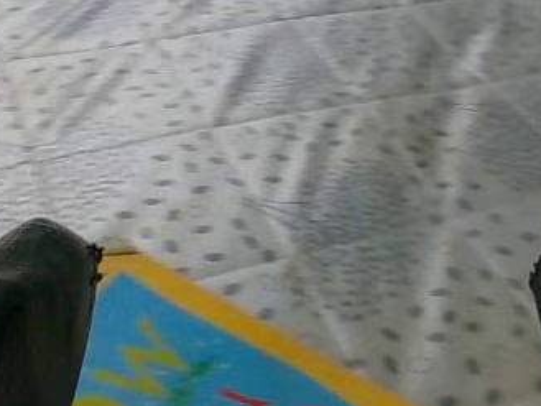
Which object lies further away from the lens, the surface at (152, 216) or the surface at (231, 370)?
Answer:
surface at (152, 216)
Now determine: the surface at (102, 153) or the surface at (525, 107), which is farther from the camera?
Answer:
surface at (525, 107)
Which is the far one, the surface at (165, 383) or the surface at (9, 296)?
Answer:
surface at (165, 383)
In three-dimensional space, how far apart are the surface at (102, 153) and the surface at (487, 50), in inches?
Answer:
10.7
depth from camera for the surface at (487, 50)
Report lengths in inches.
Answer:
18.3
